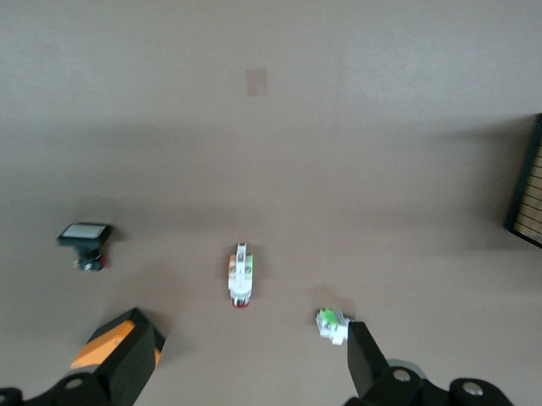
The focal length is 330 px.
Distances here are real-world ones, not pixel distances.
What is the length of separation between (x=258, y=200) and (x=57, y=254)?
27.7 centimetres

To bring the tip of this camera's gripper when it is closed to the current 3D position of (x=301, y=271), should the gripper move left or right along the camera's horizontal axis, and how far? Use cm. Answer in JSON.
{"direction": "right", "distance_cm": 4.8}

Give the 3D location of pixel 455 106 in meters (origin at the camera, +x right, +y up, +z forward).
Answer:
(0.221, 0.121, 0.396)

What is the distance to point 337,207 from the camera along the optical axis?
0.430m

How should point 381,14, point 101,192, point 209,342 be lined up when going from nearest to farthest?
point 381,14 → point 101,192 → point 209,342

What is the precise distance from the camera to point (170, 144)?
393mm

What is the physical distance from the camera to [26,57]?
35.6 centimetres

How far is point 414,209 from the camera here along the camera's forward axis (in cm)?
43.6

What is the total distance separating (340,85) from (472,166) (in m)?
0.204

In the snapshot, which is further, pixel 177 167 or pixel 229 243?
pixel 229 243

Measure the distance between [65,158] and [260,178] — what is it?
23.6 cm

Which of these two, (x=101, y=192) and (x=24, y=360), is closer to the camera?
(x=101, y=192)

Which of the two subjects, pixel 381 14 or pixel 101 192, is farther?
pixel 101 192

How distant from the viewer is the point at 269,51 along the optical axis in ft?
1.202

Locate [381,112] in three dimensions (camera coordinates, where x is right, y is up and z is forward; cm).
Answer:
(13.0, 11.3, 39.4)

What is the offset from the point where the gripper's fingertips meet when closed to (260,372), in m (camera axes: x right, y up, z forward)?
(-0.011, -0.198, 0.347)

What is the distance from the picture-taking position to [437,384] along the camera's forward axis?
53.7cm

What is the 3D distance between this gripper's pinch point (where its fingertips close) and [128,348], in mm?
60

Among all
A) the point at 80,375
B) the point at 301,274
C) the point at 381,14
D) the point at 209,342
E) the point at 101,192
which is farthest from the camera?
the point at 209,342

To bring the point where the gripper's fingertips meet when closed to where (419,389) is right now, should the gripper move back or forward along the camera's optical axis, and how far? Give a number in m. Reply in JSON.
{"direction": "back", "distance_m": 0.066}

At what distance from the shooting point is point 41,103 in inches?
14.62

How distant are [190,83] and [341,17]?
0.184m

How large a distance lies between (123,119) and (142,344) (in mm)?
317

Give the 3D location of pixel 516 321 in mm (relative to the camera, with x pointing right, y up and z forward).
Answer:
(376, -179, 504)

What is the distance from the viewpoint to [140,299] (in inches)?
18.08

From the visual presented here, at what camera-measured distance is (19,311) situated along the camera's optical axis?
1.492ft

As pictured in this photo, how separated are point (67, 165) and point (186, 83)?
0.583 feet
